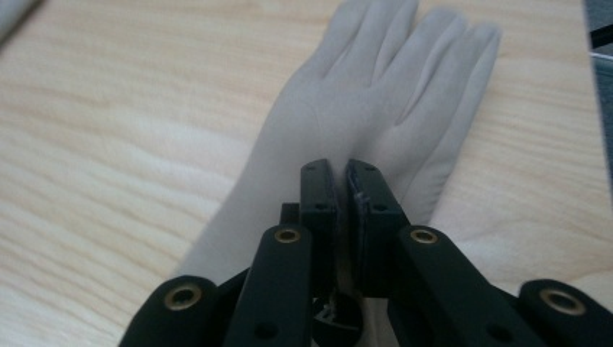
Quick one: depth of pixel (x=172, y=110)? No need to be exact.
15 centimeters
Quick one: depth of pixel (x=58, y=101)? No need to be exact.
16 centimeters
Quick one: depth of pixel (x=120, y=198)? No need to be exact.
13 centimeters
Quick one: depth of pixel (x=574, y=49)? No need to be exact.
17 centimeters
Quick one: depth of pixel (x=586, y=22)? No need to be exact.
18 centimeters
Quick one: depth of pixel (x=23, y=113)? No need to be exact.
15 centimeters
